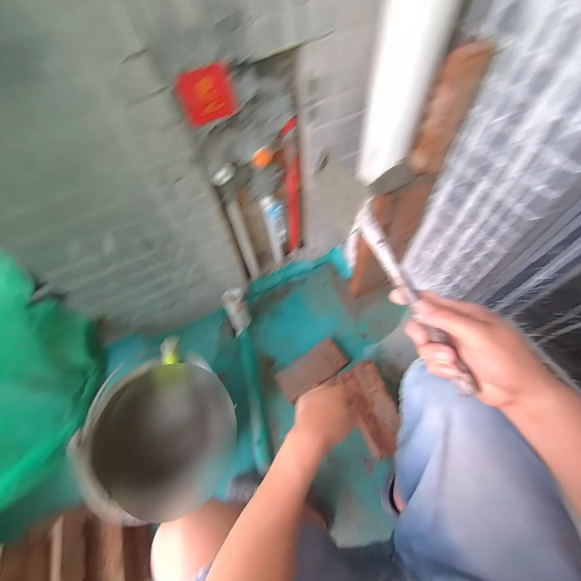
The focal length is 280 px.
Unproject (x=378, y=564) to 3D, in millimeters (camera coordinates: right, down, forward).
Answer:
(136, 422, 424)

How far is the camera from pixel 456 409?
1.244 feet

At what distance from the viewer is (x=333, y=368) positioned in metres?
0.841

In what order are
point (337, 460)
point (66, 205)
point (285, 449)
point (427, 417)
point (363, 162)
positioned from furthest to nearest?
1. point (337, 460)
2. point (363, 162)
3. point (66, 205)
4. point (427, 417)
5. point (285, 449)

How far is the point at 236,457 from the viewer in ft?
2.495

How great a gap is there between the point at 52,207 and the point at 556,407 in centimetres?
74.8

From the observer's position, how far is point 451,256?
0.718m

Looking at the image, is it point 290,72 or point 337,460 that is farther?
point 337,460

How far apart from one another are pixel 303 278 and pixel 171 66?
736mm

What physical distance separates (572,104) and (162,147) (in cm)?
63.5

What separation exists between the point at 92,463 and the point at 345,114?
2.974 feet

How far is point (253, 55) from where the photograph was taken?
17.81 inches

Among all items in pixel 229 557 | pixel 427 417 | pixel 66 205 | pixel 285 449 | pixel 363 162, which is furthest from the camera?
pixel 363 162

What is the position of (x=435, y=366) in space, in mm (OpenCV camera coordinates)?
(152, 79, 289)

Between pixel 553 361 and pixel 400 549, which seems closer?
pixel 400 549

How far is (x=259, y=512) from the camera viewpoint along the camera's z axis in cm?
30.8

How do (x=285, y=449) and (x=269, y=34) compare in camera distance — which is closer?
(x=285, y=449)

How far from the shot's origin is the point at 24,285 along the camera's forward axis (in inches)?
26.05

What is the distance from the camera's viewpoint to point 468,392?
277mm

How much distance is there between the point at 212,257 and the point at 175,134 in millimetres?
333

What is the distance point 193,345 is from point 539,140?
3.751 feet

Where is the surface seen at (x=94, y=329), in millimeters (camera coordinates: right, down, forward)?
(-513, 103, 723)

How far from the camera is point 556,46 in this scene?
1.242 ft
